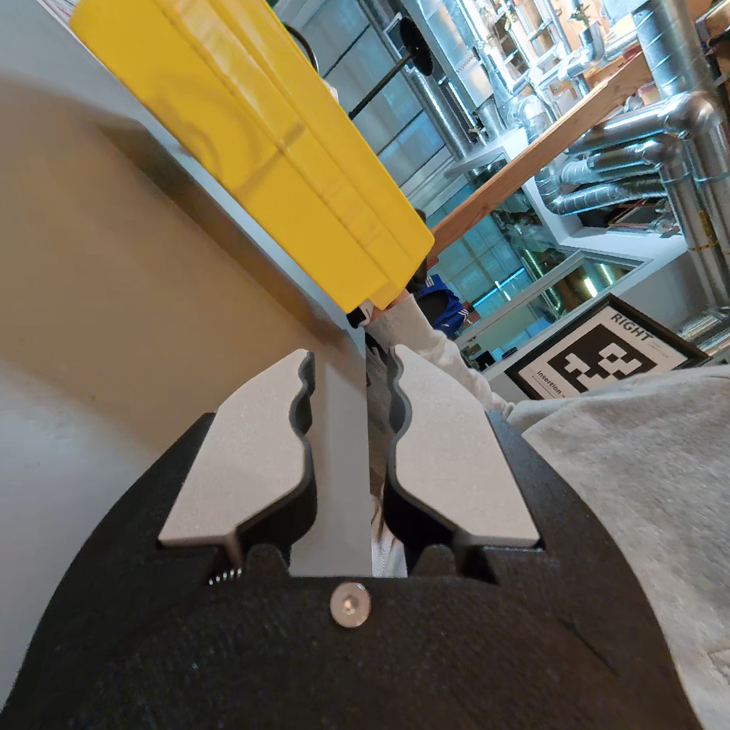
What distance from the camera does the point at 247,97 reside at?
9.79 inches

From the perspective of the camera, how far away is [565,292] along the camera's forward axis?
13.916ft

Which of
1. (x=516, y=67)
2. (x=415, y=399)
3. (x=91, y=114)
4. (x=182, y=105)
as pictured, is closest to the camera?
(x=415, y=399)

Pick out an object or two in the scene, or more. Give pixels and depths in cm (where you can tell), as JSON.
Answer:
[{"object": "framed marker board", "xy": [598, 359], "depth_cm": 81.5}, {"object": "white sleeve", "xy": [432, 350]}, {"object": "grey garment", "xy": [650, 494], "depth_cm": 27.4}, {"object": "yellow bin", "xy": [258, 145], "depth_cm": 26.4}]

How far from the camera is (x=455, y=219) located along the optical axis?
2741 mm

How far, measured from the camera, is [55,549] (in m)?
0.093

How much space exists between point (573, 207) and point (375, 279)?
4.124 meters

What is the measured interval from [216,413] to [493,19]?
5.196 m

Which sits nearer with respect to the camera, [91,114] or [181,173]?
[91,114]

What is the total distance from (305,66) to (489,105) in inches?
217.64

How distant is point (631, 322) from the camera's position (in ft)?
2.652

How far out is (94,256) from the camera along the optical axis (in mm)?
180

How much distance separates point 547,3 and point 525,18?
0.954m

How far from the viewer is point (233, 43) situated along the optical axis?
235mm

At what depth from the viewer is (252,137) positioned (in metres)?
0.262

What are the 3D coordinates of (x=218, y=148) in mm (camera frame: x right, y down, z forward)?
(-115, -166, 264)

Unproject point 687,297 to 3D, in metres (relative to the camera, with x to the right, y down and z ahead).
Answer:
(2.536, -0.516, 2.768)

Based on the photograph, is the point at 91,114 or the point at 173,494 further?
the point at 91,114
